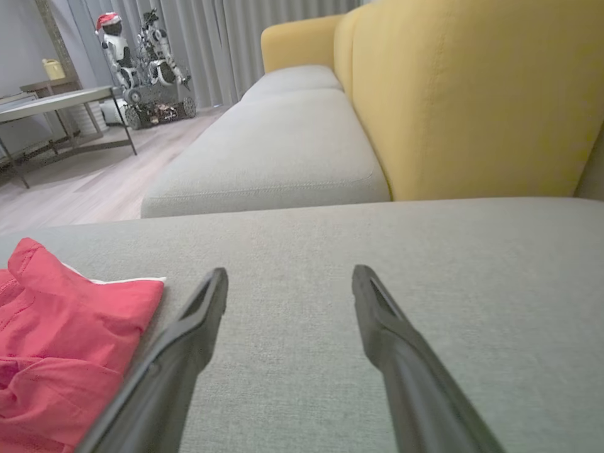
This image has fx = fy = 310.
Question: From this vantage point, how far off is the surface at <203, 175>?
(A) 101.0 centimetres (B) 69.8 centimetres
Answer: B

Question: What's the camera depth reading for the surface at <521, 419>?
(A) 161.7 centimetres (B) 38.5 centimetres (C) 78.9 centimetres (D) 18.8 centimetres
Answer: D

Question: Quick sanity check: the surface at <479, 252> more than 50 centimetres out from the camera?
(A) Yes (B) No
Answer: B

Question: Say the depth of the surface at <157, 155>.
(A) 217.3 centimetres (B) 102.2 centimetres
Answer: A

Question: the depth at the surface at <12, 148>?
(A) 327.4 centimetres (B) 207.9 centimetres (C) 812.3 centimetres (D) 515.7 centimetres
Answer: B

